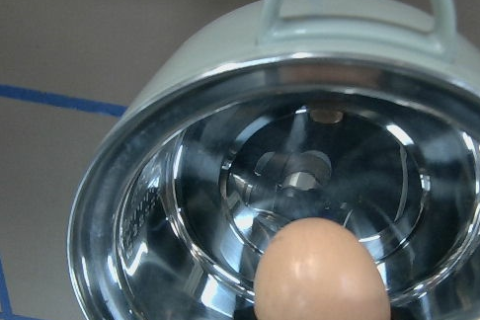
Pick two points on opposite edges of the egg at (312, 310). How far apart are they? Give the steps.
Real size ≈ 4.3 cm
Opposite edges: (255, 310), (389, 310)
Size in the image = 389 - 255 = 134 px
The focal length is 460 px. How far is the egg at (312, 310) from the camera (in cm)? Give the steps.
Depth = focal length * real size / size in the image = 460 * 4.3 / 134 = 14.8 cm
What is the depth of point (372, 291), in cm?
14.3
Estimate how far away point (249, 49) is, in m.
0.17
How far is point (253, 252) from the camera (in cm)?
31.5
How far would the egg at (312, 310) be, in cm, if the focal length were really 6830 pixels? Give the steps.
Depth = focal length * real size / size in the image = 6830 * 4.3 / 134 = 219.2 cm
